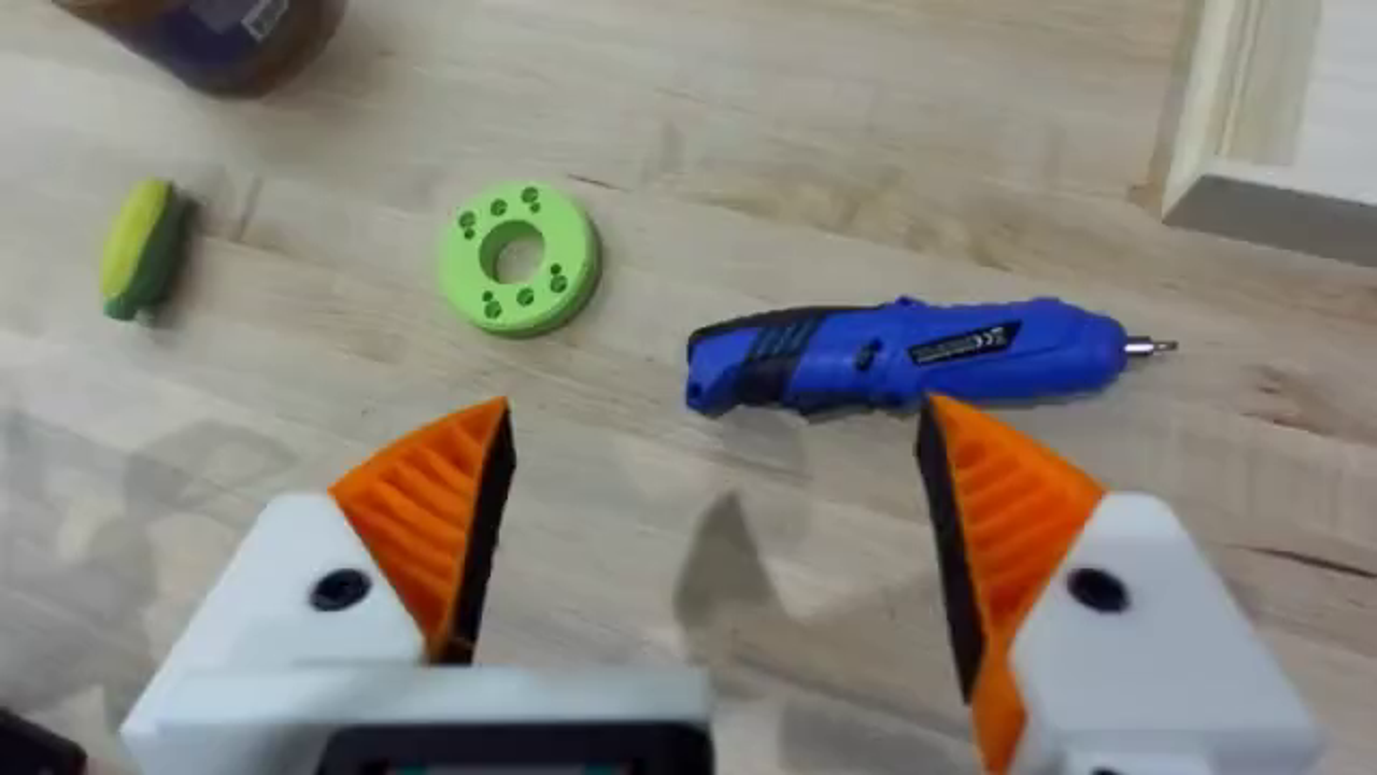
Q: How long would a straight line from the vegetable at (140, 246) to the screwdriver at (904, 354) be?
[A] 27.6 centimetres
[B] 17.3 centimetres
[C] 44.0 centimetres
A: [C]
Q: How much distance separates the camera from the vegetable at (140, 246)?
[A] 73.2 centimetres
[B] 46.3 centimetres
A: [B]
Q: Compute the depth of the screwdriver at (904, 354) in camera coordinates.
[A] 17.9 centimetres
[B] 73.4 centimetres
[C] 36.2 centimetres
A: [C]
